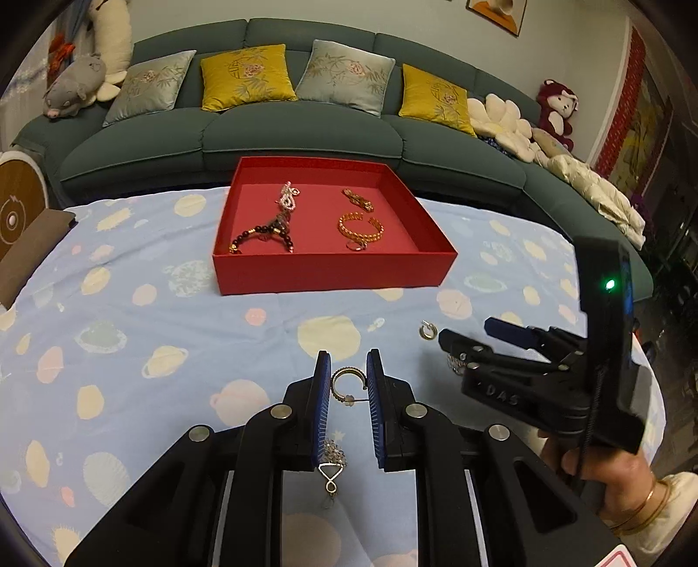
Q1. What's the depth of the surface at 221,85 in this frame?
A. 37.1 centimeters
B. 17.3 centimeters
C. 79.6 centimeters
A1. C

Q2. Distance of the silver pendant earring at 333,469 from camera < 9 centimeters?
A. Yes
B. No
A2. B

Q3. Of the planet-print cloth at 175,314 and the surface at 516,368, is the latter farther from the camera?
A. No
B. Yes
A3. A

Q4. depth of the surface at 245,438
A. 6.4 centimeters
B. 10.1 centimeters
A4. A

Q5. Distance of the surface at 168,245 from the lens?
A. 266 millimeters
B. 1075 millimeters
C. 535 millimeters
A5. A

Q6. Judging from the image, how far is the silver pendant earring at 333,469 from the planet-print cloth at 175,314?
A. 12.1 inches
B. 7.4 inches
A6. B

